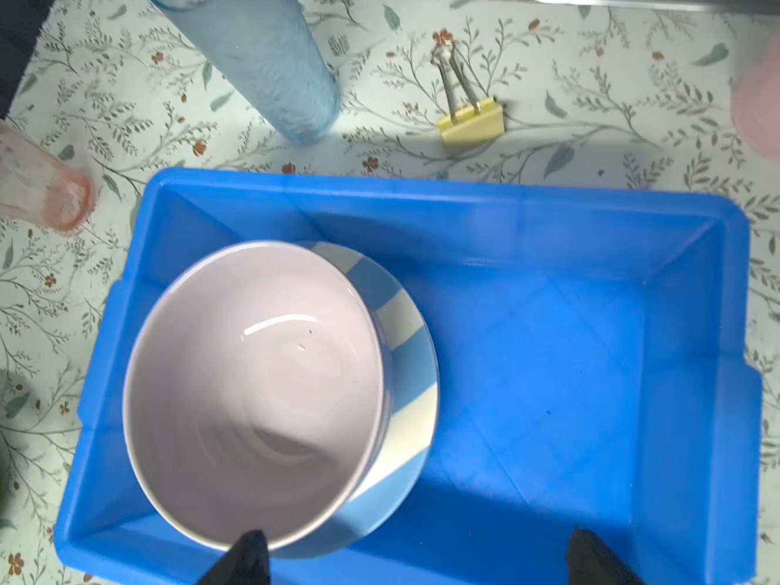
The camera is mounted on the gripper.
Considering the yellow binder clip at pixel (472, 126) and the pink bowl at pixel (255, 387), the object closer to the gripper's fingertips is the pink bowl.
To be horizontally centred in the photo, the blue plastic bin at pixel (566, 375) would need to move left.
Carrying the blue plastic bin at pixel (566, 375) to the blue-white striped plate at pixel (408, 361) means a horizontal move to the left in the frame.
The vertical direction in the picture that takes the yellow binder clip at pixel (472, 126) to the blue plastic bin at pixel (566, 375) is down.
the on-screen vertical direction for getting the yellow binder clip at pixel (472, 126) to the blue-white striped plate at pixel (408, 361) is down
